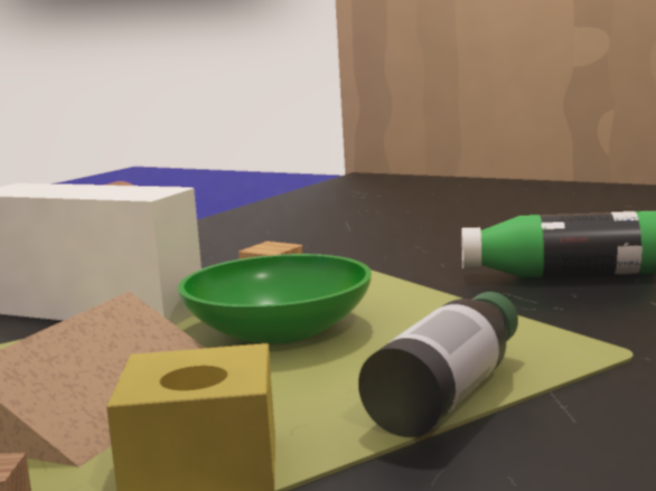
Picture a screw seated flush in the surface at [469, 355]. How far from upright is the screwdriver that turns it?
67 degrees
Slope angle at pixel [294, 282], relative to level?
46 degrees
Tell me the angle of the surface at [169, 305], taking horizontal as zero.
90 degrees
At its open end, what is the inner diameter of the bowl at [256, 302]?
113 mm
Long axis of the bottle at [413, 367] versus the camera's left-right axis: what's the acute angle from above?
59 degrees
